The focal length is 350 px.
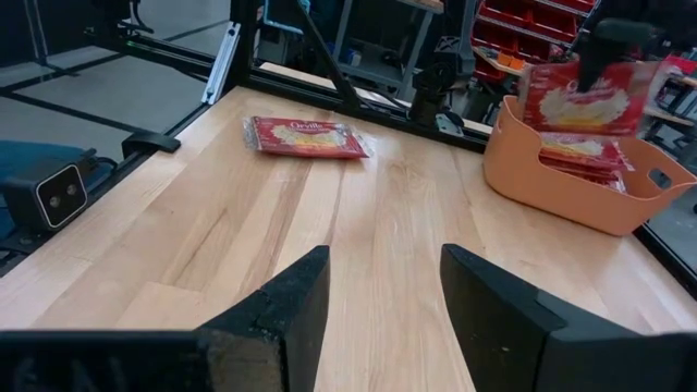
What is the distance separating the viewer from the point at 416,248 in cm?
39.6

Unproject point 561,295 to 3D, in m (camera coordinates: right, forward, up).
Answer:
(0.239, 0.395, -0.110)

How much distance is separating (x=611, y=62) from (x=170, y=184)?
578 millimetres

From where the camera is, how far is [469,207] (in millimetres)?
501

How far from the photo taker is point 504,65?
2716mm

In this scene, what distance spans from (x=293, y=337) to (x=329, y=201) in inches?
14.24

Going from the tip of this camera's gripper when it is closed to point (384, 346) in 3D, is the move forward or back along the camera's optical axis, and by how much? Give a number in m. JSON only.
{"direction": "forward", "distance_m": 0.175}

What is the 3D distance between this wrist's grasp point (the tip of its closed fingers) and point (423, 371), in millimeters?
209

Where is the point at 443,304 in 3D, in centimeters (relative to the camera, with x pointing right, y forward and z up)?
(9.0, 33.8, -10.2)

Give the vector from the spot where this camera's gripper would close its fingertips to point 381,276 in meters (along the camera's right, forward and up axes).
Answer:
(0.021, 0.238, -0.059)

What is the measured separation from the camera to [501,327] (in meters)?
0.071

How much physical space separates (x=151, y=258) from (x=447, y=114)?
0.574 m

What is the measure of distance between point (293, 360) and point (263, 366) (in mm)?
16

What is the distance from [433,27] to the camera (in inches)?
103.50

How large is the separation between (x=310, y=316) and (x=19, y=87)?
8.764ft

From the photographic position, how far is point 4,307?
0.233m

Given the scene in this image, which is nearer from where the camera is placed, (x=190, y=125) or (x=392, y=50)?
(x=190, y=125)

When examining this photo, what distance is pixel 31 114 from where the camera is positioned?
1.760 metres

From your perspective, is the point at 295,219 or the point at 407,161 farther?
the point at 407,161

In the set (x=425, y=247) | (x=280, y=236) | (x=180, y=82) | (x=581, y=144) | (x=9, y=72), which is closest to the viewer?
(x=280, y=236)

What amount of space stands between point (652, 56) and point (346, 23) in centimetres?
227.9

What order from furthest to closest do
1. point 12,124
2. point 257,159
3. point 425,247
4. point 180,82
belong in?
point 180,82
point 12,124
point 257,159
point 425,247

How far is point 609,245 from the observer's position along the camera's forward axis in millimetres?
516

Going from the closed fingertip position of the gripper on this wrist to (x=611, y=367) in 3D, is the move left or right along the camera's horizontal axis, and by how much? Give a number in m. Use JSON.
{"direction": "right", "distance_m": 0.023}

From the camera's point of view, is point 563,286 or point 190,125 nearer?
point 563,286

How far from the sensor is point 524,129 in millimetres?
492

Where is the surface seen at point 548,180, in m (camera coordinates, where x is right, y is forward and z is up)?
(0.286, 0.504, 0.025)
